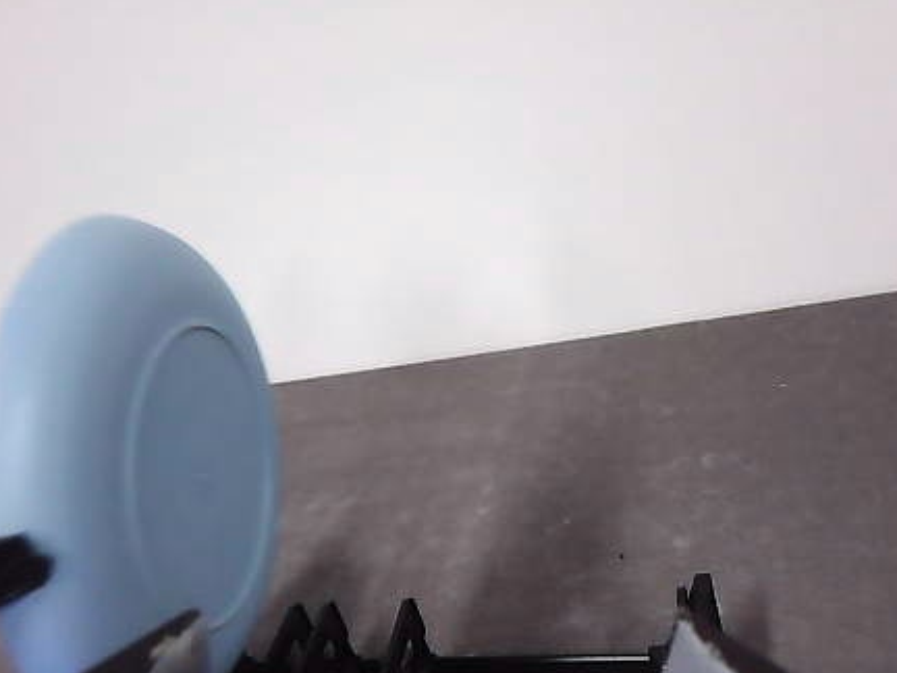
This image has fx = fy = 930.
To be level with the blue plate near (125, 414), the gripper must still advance 23 cm.
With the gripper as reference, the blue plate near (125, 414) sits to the left.
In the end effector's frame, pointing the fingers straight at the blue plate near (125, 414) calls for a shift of 12 cm to the left and 5 cm down.
